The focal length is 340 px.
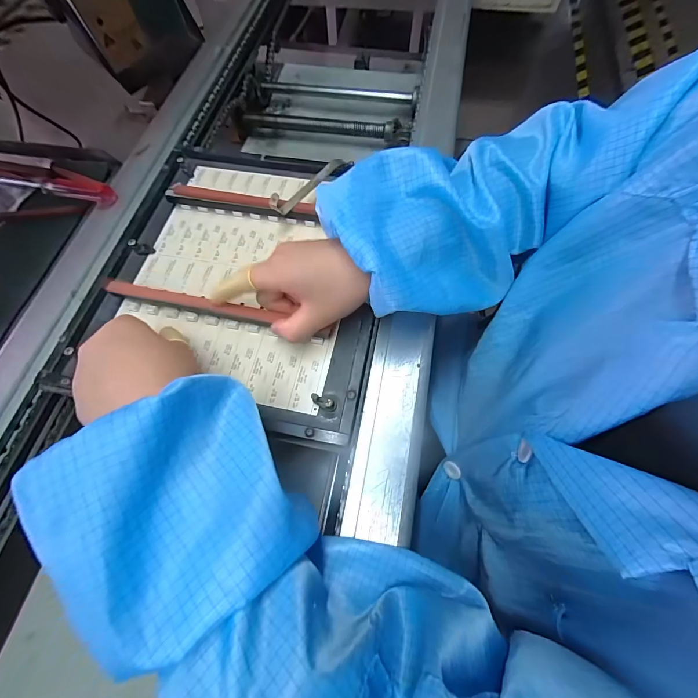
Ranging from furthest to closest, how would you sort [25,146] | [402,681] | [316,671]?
[25,146] > [402,681] > [316,671]

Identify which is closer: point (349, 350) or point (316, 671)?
point (316, 671)

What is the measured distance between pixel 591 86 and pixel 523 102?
1.177 feet

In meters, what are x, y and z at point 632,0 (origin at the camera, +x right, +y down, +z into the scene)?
(1.456, -1.789, 1.730)

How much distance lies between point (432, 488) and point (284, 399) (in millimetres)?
216

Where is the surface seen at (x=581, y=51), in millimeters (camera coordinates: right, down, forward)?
(1149, -1466, 1663)

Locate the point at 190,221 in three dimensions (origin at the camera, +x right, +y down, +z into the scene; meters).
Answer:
(-0.171, -0.138, 0.363)

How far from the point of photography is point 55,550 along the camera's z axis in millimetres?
138

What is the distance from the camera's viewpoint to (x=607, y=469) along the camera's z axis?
6.49 inches

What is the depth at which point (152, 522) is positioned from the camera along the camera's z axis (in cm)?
15.5

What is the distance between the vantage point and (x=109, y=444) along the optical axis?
14.8 centimetres

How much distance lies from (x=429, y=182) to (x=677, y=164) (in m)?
0.143

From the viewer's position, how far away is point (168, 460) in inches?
6.56

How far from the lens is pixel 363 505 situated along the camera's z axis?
0.242 m

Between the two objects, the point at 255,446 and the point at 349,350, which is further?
the point at 349,350

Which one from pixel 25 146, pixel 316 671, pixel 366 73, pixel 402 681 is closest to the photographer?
pixel 316 671

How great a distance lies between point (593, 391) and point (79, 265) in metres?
0.452

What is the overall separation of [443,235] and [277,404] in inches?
7.58

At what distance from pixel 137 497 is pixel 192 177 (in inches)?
14.73

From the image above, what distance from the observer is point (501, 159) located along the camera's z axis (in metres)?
0.275

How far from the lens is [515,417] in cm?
27.4

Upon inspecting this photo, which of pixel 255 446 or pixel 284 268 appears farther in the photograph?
pixel 284 268

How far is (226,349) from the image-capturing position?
304 millimetres
